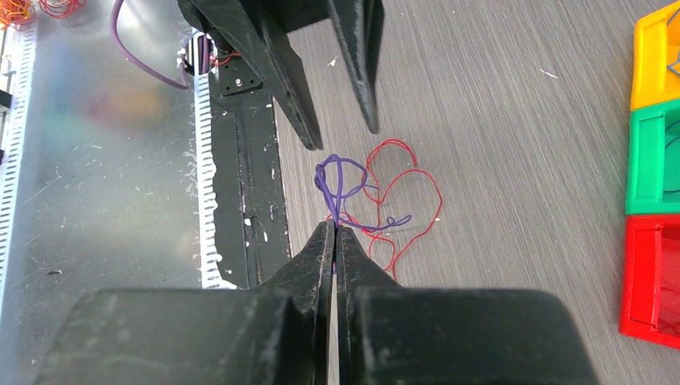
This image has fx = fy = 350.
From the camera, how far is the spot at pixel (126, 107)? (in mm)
Around 578 millimeters.
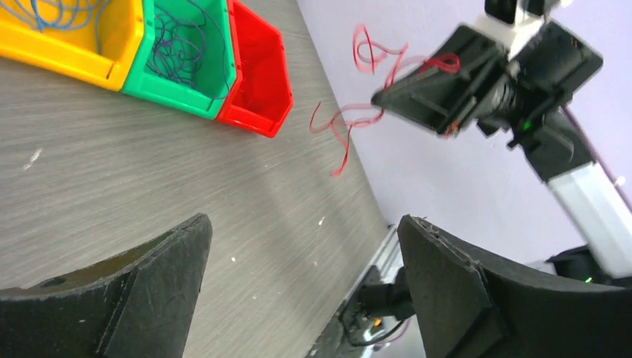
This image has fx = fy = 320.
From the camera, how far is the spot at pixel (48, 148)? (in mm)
Around 298 millimeters.
